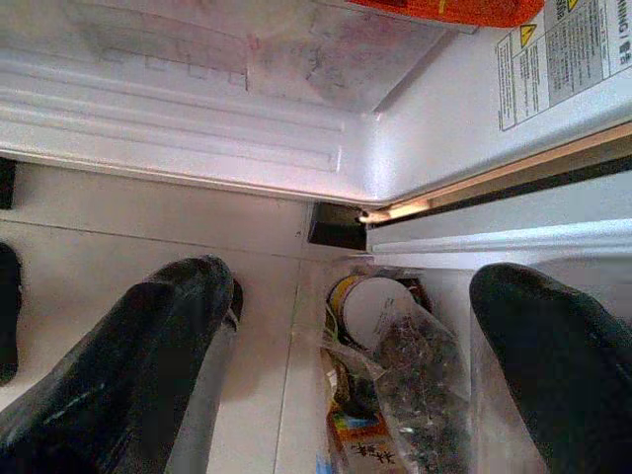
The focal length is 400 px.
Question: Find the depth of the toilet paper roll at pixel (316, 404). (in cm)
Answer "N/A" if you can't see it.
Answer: N/A

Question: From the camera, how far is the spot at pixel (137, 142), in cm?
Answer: 49.4 cm

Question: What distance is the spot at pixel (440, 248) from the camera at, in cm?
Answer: 37.9 cm

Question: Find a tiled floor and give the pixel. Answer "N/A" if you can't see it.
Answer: (148, 238)

